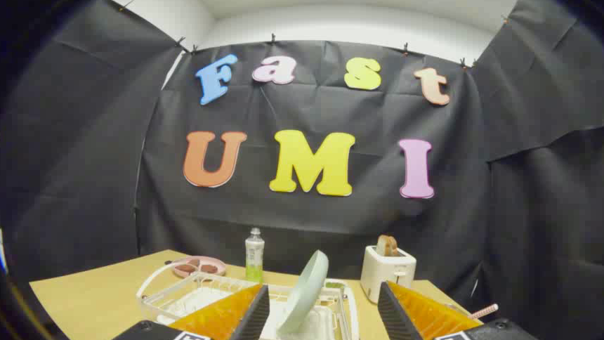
> Which one is less deep in the scene, point 168,216 or the white toaster at pixel 386,273?
The white toaster at pixel 386,273
> Need to know if point 454,97 is further from the camera than point 332,313.
Yes
> What's the depth to point 480,201 in meters?
0.804 m
> Say the depth of point 171,131. [meters]
1.000 m
